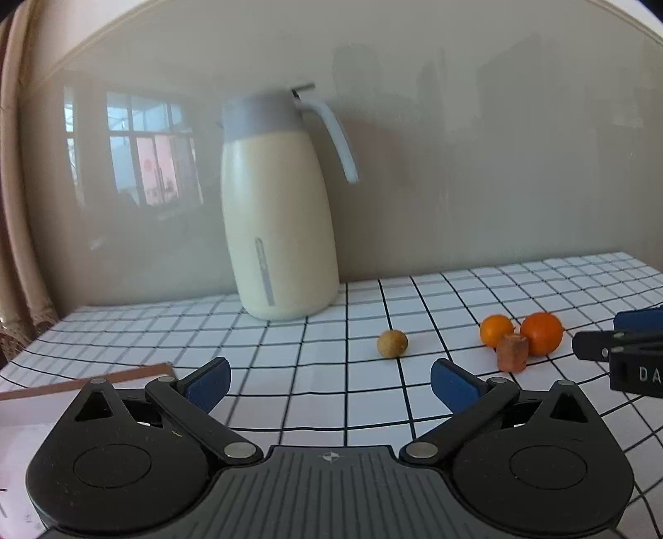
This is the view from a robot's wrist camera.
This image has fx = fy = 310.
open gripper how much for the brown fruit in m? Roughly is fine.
0.03 meters.
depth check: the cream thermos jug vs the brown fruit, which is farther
The cream thermos jug.
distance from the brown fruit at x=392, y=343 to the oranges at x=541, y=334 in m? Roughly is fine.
0.14 meters.
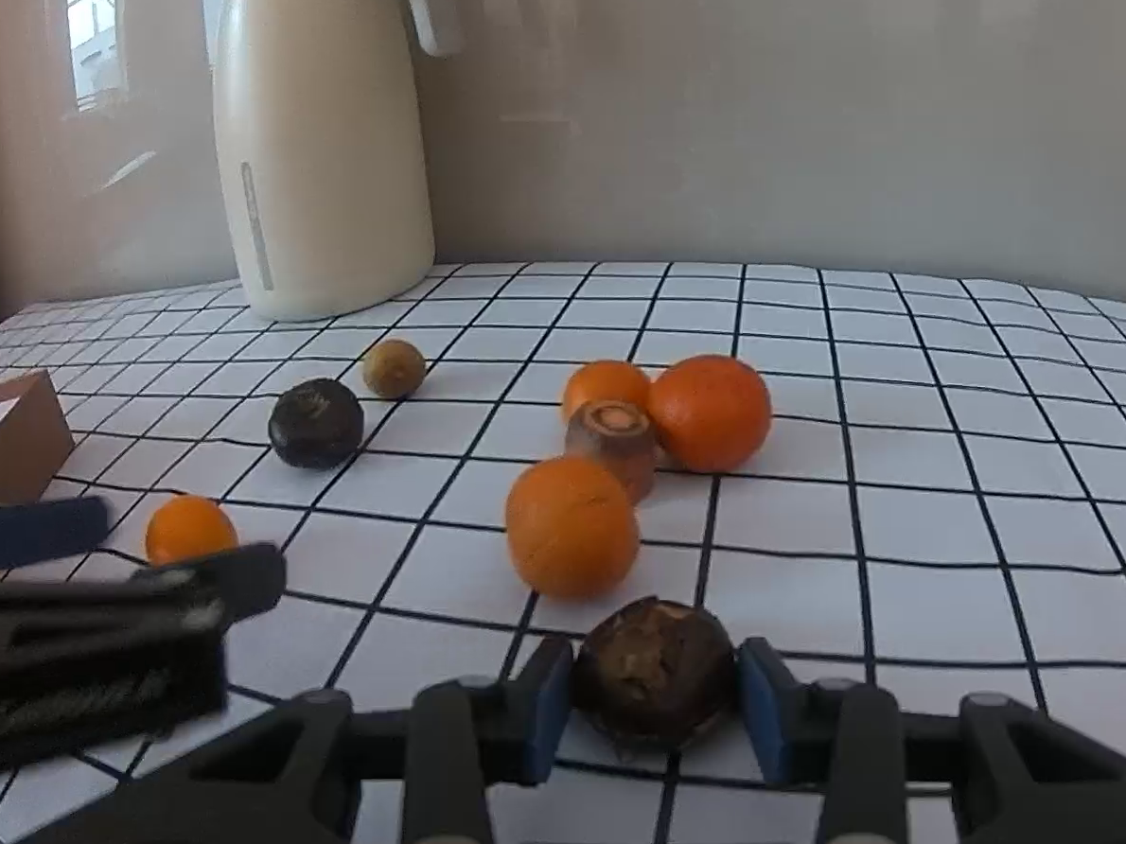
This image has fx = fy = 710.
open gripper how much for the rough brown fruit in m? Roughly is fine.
0.03 meters.
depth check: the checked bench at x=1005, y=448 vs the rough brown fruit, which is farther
The checked bench.
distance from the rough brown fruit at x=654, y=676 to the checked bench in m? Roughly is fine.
0.20 meters.
